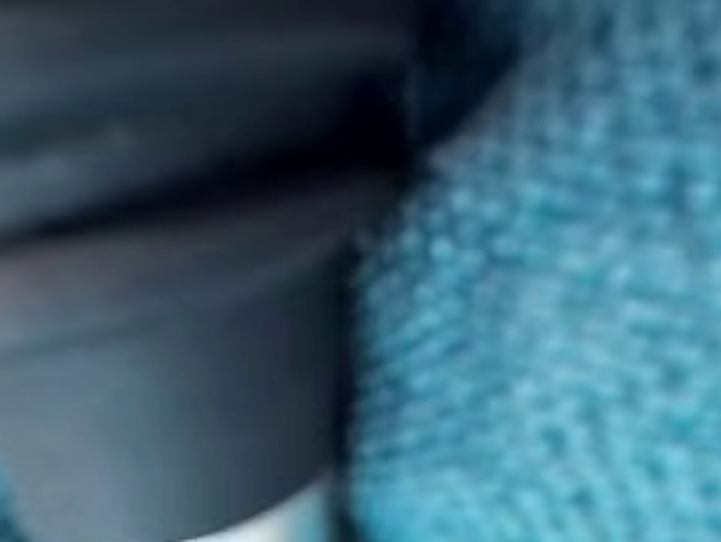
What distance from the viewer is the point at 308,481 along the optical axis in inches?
2.34

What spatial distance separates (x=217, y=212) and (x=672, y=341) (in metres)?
0.034

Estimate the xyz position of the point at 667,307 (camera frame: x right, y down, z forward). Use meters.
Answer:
(0.022, 0.003, 0.052)

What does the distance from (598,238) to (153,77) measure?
3.3 cm

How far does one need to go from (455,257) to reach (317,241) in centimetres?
1.1

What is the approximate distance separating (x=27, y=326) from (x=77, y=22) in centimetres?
2.0

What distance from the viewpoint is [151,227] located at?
0.051 m

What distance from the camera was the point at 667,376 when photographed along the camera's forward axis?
0.172 feet

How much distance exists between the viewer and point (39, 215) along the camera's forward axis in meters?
0.050

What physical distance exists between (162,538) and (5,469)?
0.047 ft

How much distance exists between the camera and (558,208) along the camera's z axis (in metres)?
0.055

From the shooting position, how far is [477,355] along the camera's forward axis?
0.057 meters

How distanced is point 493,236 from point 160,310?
0.026 metres

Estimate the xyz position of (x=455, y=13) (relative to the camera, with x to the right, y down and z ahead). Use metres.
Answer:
(0.008, -0.020, 0.061)

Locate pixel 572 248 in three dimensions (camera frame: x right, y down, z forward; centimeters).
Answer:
(1.6, -0.2, 5.4)

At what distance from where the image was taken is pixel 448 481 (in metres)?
0.058

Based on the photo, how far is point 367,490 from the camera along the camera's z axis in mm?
61

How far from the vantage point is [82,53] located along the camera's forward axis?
46 mm
